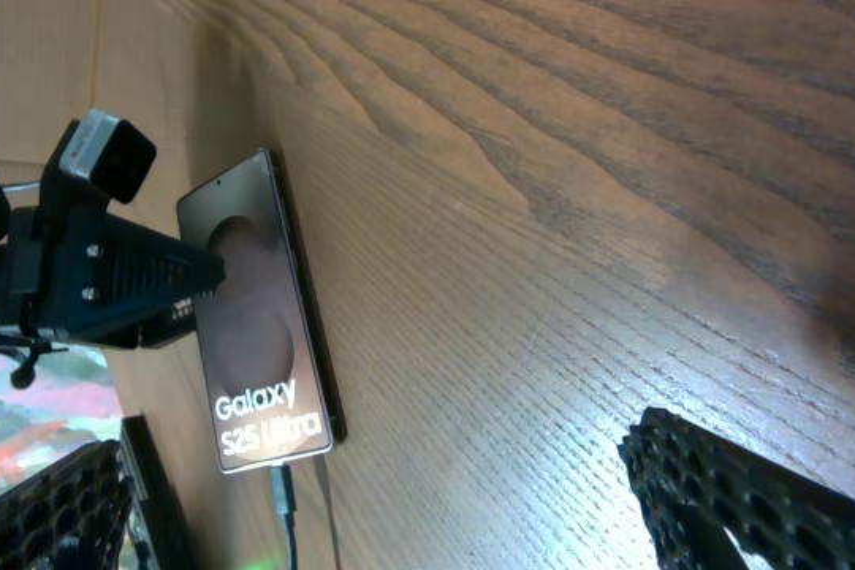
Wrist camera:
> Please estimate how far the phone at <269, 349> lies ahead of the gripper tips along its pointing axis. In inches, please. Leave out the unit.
6.2
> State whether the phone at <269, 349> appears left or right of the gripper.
left
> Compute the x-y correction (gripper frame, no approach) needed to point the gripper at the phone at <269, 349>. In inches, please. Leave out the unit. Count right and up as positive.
-1.8, -2.8
